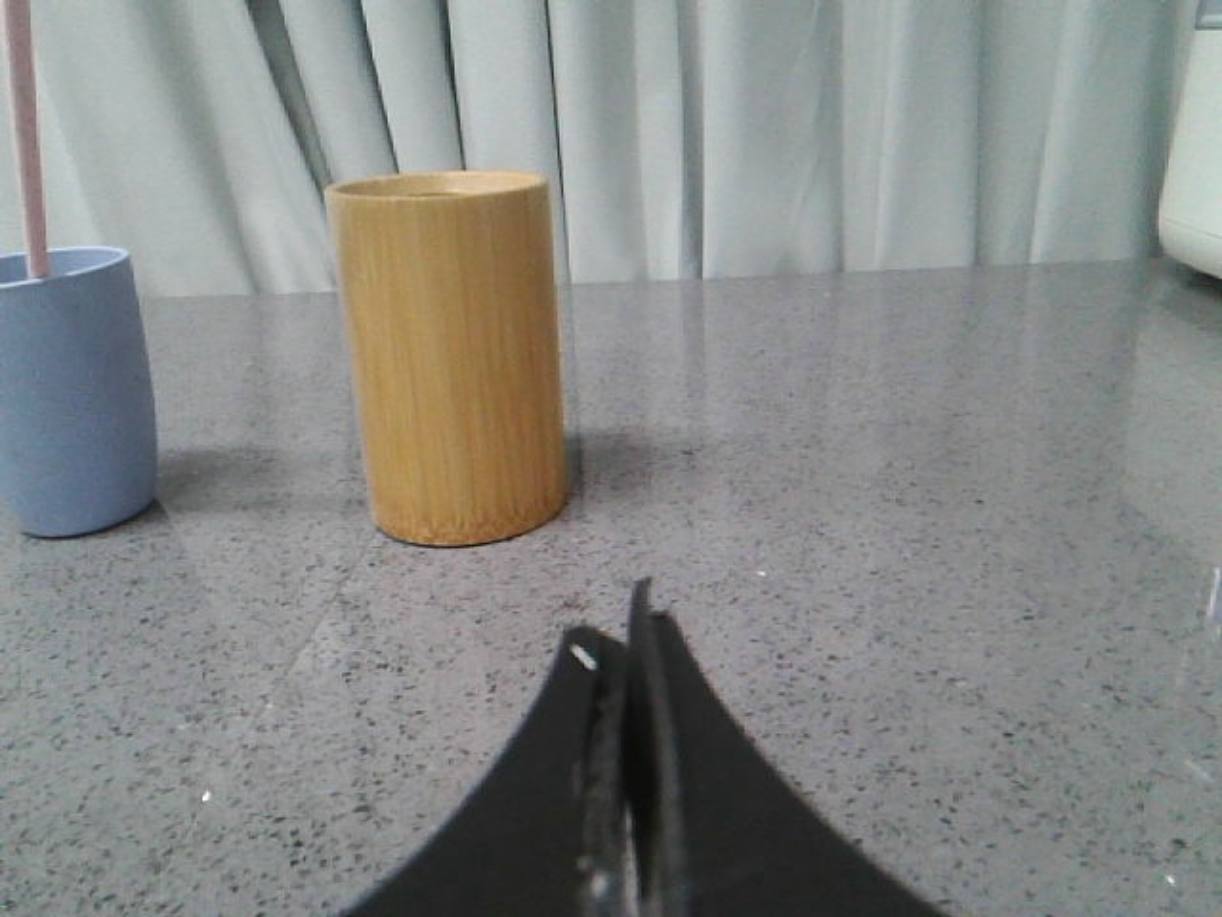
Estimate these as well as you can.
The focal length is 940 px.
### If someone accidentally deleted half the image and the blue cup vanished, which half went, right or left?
Left

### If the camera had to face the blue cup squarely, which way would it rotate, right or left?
Left

